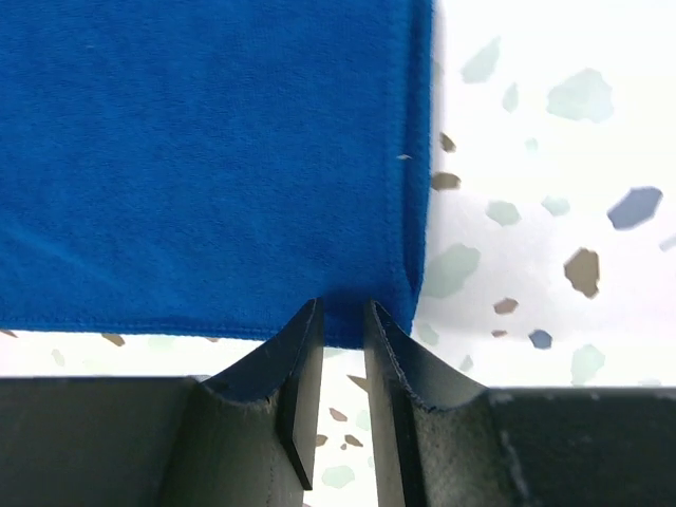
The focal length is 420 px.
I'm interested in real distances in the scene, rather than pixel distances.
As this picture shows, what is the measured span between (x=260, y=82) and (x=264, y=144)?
1.9 centimetres

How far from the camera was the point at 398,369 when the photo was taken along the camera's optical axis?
84 mm

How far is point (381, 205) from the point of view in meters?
0.138

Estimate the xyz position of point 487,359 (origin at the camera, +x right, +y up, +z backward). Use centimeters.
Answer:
(5.6, -4.0, -16.6)

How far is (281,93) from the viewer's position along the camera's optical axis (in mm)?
127

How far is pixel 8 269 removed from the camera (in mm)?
176

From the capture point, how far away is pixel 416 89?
4.78 inches

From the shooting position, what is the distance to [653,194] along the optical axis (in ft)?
0.418

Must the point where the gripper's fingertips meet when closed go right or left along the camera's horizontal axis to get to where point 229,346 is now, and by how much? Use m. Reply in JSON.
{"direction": "left", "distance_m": 0.050}

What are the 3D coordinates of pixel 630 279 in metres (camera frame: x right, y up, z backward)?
(0.097, -0.007, -0.141)

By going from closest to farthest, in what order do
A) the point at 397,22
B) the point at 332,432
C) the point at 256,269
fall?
the point at 397,22 < the point at 256,269 < the point at 332,432

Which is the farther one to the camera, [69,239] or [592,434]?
[69,239]

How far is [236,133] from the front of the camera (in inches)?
5.31

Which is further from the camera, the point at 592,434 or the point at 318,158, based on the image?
the point at 318,158

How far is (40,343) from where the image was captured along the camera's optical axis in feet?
0.662

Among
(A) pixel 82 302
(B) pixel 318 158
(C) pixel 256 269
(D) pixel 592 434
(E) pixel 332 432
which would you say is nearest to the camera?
(D) pixel 592 434

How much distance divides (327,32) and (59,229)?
5.00 inches

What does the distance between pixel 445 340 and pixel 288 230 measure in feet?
0.246

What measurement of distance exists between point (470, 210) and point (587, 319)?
0.202ft

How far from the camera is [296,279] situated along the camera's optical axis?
15.6 centimetres

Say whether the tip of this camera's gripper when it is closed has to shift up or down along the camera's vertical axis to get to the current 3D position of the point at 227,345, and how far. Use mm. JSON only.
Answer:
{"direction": "down", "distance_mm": 20}

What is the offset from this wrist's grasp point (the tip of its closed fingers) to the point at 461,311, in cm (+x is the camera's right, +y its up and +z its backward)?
(4.5, -0.1, -0.8)

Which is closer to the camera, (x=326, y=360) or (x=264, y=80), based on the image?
(x=264, y=80)

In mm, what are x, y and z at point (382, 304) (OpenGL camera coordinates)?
(13, -16, -154)

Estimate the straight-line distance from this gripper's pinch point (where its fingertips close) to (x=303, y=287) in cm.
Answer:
1.8

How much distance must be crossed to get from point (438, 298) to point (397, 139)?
0.062 meters

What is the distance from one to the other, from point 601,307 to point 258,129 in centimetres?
13.4
